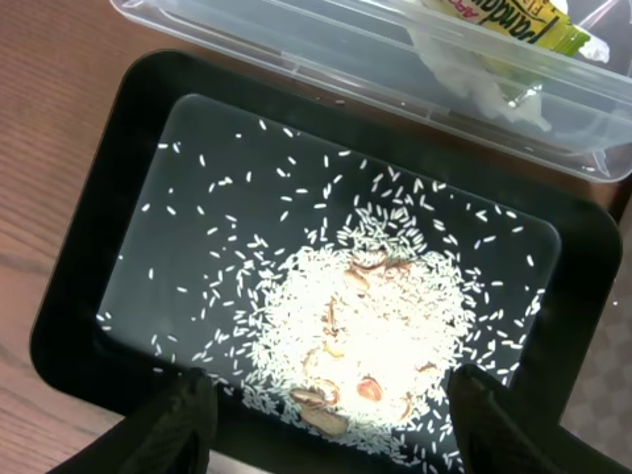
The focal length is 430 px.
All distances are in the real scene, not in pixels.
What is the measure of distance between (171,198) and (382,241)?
0.13 meters

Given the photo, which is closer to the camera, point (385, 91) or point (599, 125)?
point (599, 125)

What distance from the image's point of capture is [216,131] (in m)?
0.26

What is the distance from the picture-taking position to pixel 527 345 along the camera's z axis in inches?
9.83

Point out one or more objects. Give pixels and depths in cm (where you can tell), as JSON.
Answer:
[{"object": "black tray", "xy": [87, 263], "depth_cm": 24.3}, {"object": "green-and-orange wrapper", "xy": [502, 16]}]

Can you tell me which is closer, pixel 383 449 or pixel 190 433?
pixel 190 433

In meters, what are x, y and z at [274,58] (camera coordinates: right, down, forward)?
(-0.024, -0.105, 0.251)

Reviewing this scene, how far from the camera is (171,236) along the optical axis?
0.26 m

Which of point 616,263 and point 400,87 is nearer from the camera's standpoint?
point 616,263

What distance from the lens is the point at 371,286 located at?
0.25m

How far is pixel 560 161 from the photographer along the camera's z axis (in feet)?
0.80

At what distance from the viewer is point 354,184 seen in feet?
0.83

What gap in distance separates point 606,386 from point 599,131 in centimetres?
15.0

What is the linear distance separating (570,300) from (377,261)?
11.1 centimetres

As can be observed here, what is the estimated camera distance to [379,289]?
25.2 centimetres

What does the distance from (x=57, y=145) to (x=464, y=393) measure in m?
0.28

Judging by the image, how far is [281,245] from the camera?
25.6 centimetres

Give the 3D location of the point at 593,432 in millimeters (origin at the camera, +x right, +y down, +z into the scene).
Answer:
(166, 117, 248)
